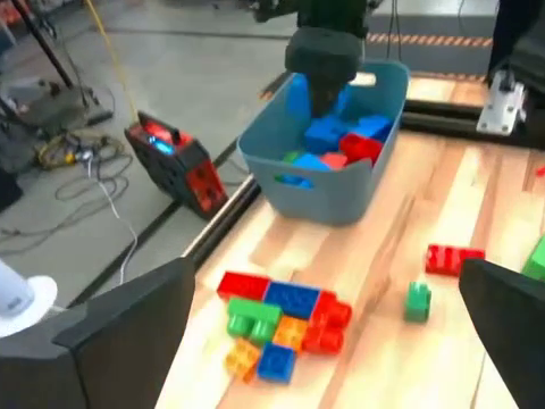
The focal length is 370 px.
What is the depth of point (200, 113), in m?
2.616
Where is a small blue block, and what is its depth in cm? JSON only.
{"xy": [327, 130], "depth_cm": 63.1}
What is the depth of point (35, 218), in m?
2.089
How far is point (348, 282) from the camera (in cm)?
45.4
